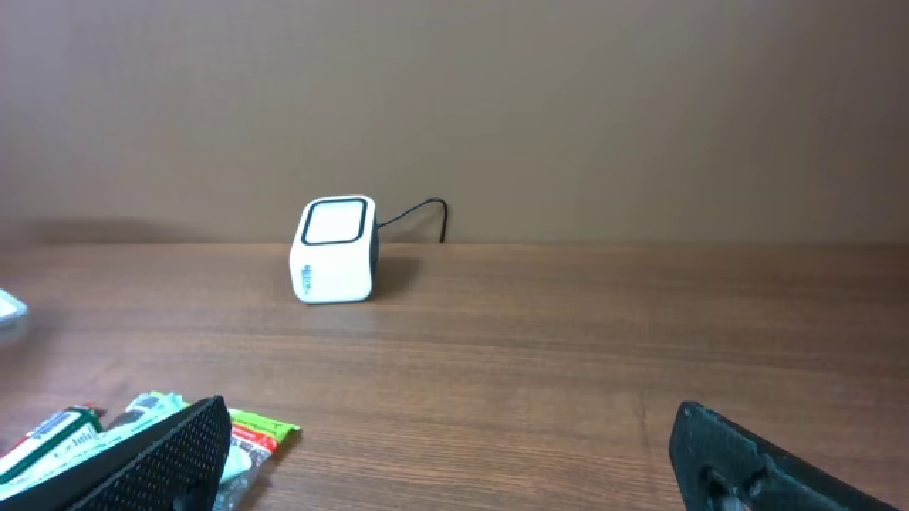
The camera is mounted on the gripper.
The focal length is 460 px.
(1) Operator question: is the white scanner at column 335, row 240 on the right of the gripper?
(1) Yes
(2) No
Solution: 2
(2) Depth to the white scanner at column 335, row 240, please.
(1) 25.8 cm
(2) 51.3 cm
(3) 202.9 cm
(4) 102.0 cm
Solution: 2
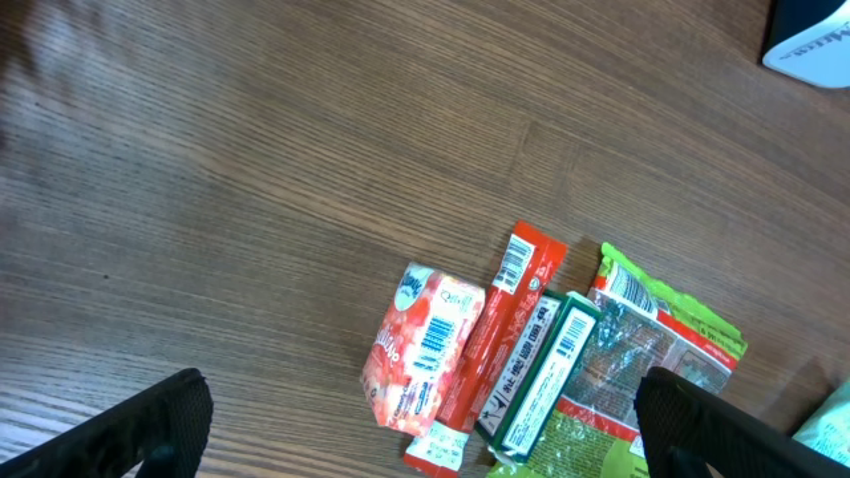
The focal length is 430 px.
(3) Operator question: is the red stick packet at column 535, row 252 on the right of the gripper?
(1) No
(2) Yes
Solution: 2
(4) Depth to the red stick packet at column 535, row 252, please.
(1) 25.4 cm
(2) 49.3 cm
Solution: 1
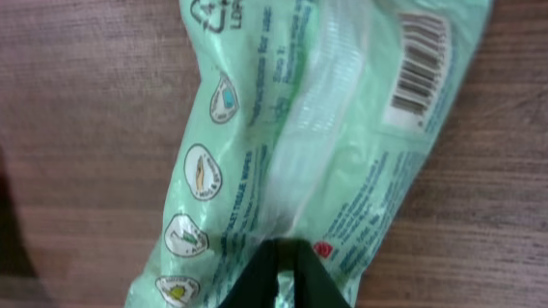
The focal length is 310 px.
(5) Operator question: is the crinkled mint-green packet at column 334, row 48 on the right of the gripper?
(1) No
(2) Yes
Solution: 2
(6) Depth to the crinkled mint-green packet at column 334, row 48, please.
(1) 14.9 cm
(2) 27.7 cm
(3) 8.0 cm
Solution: 3
